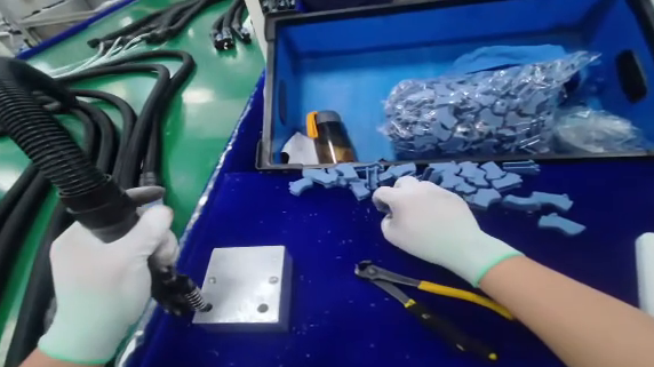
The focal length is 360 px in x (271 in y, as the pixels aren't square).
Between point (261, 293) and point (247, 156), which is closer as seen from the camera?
point (261, 293)

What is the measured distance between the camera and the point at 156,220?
28.6 centimetres

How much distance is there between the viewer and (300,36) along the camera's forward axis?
737 millimetres

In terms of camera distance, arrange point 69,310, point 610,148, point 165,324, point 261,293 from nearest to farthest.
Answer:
point 69,310, point 261,293, point 165,324, point 610,148

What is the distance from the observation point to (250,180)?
1.916 ft

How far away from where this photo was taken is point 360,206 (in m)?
0.514

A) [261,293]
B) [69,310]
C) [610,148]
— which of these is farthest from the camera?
[610,148]

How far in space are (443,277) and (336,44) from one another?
0.629 m

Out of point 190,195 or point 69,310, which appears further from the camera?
point 190,195

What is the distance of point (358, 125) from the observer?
748mm

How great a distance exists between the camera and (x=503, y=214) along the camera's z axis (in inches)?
18.93

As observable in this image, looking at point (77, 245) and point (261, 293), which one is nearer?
point (77, 245)

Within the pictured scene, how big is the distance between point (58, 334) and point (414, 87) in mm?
608

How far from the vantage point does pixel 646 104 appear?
1.986 feet

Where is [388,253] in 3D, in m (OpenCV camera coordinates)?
(0.072, 0.111, 0.451)

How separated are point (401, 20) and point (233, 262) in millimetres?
666

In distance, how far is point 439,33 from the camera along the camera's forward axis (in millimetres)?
735

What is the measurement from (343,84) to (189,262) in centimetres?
55.5

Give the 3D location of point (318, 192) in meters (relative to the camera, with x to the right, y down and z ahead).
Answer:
(-0.015, 0.017, 0.540)

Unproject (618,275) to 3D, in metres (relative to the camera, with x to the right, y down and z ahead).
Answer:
(0.302, 0.126, 0.407)

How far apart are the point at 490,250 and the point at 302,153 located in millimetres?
451

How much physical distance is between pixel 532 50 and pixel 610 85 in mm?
188

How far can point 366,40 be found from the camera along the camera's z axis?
73.2cm
